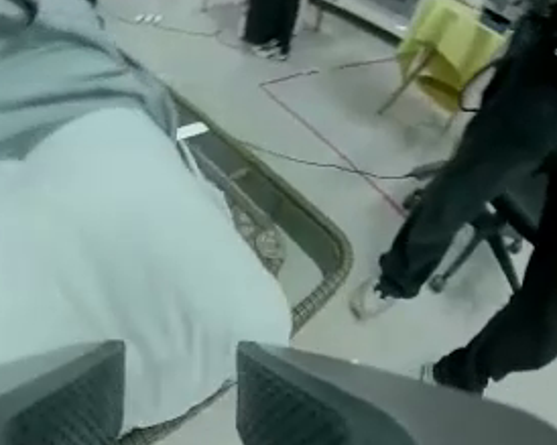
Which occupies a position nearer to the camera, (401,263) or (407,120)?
(401,263)

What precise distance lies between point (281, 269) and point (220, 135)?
0.206 meters

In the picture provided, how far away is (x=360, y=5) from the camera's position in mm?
2751

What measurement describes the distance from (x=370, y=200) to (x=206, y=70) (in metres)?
1.255

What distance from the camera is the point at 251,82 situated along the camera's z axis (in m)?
1.766

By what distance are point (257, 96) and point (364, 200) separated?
839 mm

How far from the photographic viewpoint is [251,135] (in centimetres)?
148.1

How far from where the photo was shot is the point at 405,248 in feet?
2.966

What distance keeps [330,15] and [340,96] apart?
1.690 metres

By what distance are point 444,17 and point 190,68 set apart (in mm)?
1422

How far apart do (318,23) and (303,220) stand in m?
2.756

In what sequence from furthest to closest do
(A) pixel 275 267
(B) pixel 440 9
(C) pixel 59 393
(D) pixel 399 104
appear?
(D) pixel 399 104
(B) pixel 440 9
(A) pixel 275 267
(C) pixel 59 393

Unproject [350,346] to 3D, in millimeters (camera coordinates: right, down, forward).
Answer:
(244, 398, 1006)

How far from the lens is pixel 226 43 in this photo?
2.036 metres

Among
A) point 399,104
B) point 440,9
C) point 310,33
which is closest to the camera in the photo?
point 440,9

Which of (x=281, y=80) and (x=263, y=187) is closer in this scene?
(x=263, y=187)

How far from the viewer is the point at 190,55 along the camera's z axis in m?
1.834

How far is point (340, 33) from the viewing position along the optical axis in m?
2.606

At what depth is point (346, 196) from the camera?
138.6 centimetres

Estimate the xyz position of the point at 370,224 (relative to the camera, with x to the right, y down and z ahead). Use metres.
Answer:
(0.385, 0.011, 1.320)

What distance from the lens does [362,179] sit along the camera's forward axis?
1470 millimetres

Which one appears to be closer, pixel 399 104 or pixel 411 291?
pixel 411 291

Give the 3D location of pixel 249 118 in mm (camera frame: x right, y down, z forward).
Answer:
(-137, -540, 1553)
